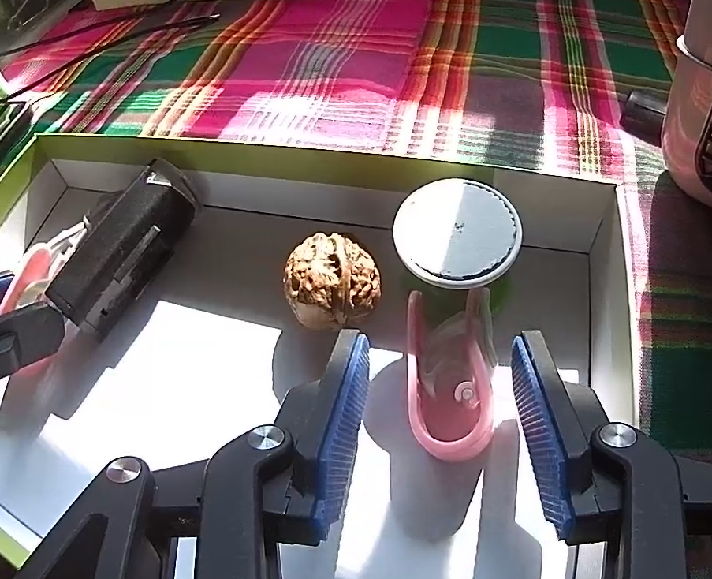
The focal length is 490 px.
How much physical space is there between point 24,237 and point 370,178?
0.552 ft

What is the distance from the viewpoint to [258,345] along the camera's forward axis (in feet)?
0.500

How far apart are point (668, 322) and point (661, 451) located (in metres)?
0.084

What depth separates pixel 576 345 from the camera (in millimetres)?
134

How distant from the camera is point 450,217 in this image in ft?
0.418

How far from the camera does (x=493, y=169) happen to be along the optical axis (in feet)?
0.437

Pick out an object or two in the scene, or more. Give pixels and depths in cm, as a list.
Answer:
- shallow white green-edged cardboard box (605, 198): 12.7 cm
- brown walnut (332, 279): 13.5 cm
- round white-lidded jar (456, 230): 12.5 cm

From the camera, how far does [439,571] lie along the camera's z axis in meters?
0.110

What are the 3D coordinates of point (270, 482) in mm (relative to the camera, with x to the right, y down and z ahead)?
(-16, 34, 79)

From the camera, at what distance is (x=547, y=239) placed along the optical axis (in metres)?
0.149

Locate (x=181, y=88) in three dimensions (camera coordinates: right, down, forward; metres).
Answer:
(-0.101, -0.107, 0.242)

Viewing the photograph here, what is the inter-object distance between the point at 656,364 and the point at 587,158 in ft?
0.301

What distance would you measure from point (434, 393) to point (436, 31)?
214 millimetres

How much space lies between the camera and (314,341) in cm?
15.0

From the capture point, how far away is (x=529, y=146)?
185 millimetres

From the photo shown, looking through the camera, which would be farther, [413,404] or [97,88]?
[97,88]

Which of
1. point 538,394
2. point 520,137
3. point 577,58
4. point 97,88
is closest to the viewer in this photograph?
point 538,394
